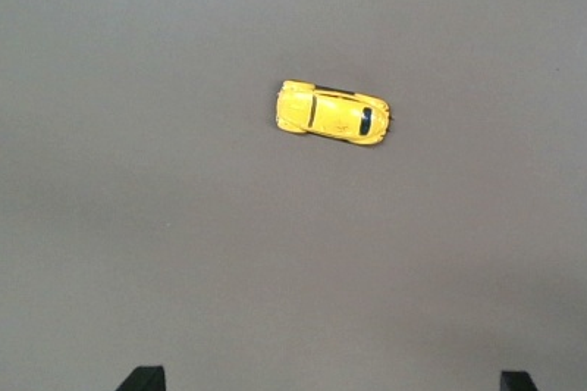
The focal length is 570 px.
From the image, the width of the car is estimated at 42 mm.
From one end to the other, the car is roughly 108 mm.
